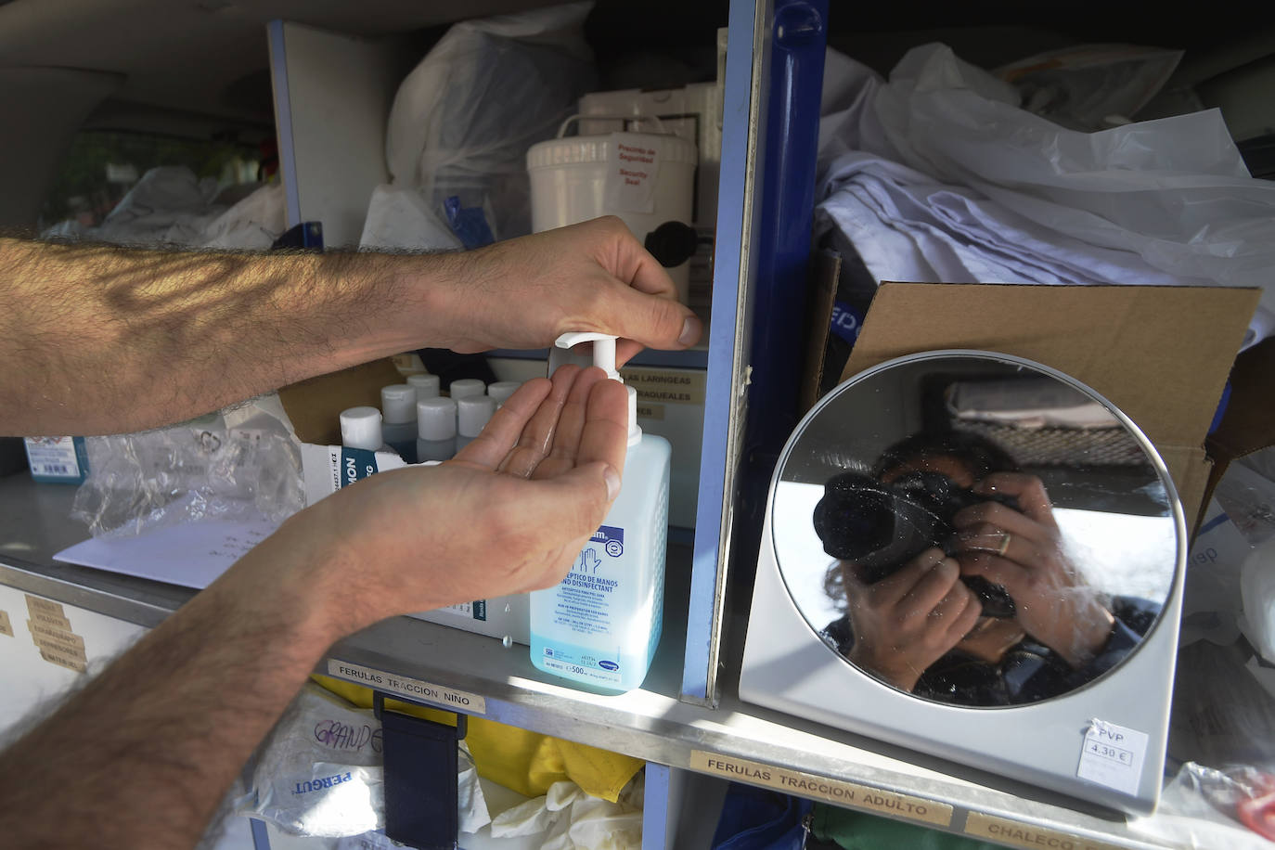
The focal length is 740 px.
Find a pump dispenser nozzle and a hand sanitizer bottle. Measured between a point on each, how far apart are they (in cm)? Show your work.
Pump dispenser nozzle: pixel (602, 364), depth ≈ 45.6 cm
Hand sanitizer bottle: pixel (610, 566), depth ≈ 44.1 cm
Offset across the image ≈ 12.3 cm
Depth offset = 45.6 − 44.1 = 1.5 cm
Total distance = √(offset across the image² + depth offset²) = √(12.3² + 1.5²) = 12.4 cm
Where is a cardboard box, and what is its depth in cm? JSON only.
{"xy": [1090, 348], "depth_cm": 40.0}
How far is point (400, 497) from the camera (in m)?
0.364
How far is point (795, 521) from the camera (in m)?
0.429
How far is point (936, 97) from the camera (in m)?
0.510
